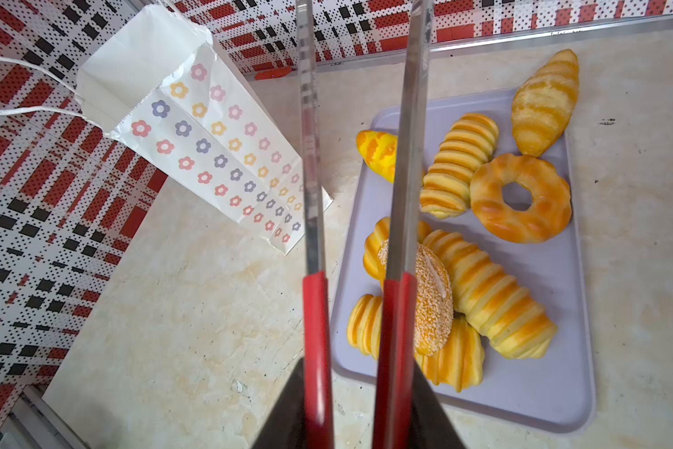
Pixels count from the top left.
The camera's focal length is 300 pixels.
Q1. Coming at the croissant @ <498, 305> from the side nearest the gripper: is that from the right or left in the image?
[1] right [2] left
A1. [2] left

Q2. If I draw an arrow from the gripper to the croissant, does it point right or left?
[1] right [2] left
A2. [1] right

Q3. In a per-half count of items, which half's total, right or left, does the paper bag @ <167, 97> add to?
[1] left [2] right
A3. [1] left

